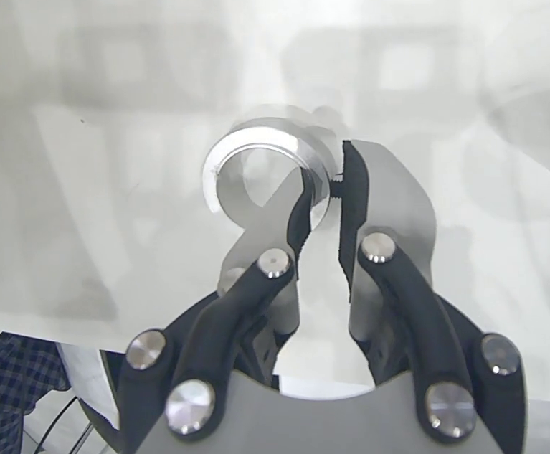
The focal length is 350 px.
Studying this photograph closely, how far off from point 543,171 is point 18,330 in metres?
0.311

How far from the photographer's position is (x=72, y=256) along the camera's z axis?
0.201 metres

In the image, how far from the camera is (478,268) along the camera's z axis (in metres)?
0.140

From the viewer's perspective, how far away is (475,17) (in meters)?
0.093

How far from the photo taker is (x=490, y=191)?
0.121m

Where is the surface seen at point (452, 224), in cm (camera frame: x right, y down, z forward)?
(7.1, 0.0, 13.3)

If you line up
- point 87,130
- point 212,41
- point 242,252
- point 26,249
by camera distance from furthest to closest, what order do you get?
point 26,249 > point 87,130 > point 212,41 > point 242,252

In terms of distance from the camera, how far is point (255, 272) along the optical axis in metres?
0.091

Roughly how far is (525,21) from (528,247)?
3.50 inches

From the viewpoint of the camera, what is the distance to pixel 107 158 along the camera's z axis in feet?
0.535

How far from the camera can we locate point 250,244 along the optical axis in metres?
0.100

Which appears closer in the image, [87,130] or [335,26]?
[335,26]

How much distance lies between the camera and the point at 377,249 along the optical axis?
0.285 feet

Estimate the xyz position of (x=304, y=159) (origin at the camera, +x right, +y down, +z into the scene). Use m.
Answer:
(0.010, -0.025, 0.127)

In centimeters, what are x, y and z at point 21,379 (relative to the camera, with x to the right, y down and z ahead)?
(-42.7, 25.5, 66.1)

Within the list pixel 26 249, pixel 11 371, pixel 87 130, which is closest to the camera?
pixel 87 130

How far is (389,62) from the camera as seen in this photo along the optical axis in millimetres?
109

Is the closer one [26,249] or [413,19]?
[413,19]

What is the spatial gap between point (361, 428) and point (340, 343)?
12.6 centimetres

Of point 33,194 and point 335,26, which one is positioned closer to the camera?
point 335,26

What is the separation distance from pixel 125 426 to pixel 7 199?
172mm

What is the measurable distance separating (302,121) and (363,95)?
2.6cm
